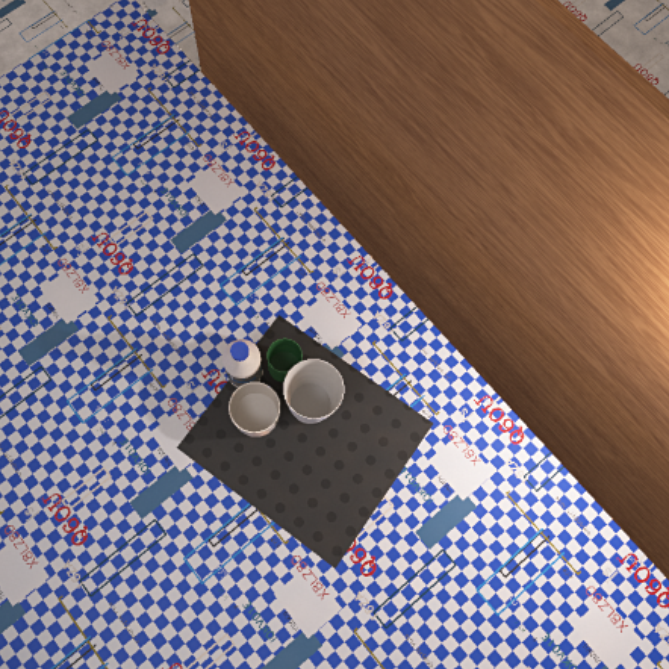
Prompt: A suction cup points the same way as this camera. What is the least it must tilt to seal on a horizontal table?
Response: 17°

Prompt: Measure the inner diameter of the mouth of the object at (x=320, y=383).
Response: 9.5 centimeters

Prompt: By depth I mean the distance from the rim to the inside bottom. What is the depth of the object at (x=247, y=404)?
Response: 7.3 centimeters

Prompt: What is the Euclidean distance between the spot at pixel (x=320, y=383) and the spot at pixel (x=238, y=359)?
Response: 19.8 centimeters

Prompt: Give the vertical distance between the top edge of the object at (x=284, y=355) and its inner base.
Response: 8.1 centimeters

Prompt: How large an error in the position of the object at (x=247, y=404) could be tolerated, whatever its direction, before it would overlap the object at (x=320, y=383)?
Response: 1.1 centimeters

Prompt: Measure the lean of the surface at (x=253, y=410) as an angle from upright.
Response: 90°

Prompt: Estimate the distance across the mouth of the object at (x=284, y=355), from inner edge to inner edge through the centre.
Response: 5.8 centimeters

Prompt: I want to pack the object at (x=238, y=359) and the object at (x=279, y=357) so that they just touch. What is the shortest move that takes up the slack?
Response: 1.1 centimeters

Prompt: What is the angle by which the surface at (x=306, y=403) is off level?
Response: 0°

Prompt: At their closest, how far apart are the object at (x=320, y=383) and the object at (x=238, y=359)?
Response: 5.3 centimeters

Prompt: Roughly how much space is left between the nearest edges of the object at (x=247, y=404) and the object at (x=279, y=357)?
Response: 2.8 centimeters

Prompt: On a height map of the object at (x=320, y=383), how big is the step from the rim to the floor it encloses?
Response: 13.3 centimeters

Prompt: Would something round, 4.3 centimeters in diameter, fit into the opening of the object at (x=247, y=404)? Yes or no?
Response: Yes

